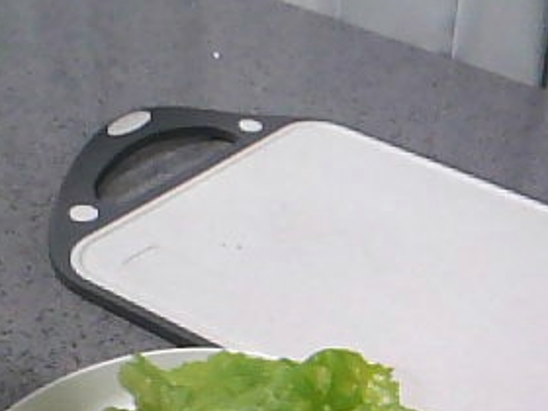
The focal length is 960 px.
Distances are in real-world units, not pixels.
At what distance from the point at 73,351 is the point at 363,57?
0.42 metres

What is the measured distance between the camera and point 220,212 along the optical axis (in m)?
0.57

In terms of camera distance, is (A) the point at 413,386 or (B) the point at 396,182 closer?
(A) the point at 413,386

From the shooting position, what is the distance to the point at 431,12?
804 mm

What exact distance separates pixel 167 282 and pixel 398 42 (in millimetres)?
406

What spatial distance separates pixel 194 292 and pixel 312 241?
8.2 centimetres

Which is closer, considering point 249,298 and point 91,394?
point 91,394

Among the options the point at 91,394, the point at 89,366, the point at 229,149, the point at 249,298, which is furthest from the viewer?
the point at 229,149

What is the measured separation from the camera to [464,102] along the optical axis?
2.416 feet

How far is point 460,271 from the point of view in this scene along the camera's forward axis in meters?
0.53

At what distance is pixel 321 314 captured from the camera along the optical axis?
488mm

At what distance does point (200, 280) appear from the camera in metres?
0.51

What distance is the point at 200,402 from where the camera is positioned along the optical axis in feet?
1.24

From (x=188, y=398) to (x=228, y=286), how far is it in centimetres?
13.0

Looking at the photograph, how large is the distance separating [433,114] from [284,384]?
1.227 ft

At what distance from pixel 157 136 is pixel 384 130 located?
0.16m

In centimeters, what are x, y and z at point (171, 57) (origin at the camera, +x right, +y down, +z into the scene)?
(-7.7, -11.3, 76.7)

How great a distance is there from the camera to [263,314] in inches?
19.10

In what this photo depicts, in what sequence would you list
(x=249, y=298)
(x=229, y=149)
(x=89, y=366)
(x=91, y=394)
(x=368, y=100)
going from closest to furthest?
(x=91, y=394)
(x=89, y=366)
(x=249, y=298)
(x=229, y=149)
(x=368, y=100)

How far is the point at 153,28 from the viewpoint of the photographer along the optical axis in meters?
0.81

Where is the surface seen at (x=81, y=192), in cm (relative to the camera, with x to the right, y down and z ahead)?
(-10.9, -0.7, 57.0)

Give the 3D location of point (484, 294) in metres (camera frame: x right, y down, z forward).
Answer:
(0.113, 0.048, 0.510)

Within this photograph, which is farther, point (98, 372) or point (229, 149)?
point (229, 149)
